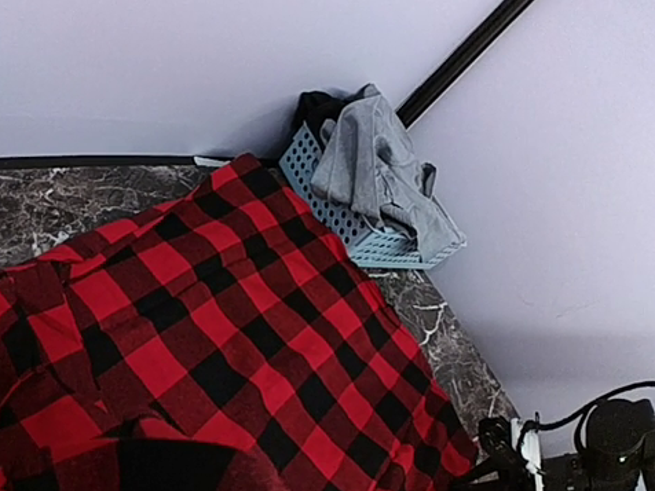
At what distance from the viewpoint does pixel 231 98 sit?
0.551 meters

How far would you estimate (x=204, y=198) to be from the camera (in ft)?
1.706

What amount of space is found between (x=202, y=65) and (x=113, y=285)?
0.848ft

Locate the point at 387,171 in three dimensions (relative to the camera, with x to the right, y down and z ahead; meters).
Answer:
(0.077, -0.095, 0.601)

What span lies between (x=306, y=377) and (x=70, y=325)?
0.757 ft

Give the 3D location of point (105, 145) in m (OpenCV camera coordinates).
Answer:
(-0.242, -0.115, 0.474)

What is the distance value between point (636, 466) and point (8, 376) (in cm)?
51.7

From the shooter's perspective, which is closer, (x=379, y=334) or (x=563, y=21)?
(x=379, y=334)

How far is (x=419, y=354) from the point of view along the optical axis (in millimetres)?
599

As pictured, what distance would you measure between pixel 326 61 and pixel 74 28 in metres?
0.348

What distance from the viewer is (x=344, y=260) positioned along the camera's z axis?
60.2 cm

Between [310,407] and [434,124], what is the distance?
611 millimetres

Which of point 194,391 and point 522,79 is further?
point 522,79

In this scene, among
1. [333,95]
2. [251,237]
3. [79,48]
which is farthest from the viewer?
[333,95]

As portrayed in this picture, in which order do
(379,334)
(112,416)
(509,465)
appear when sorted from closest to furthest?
(112,416), (509,465), (379,334)

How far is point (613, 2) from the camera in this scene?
2.095ft

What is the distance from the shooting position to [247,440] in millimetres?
353

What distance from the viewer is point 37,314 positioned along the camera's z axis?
0.946 ft

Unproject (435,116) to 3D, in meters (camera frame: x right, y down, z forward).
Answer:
(0.205, -0.242, 0.852)

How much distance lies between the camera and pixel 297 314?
497 mm

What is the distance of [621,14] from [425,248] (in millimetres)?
547

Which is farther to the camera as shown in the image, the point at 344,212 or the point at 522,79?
the point at 522,79

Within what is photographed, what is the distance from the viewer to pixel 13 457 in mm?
216
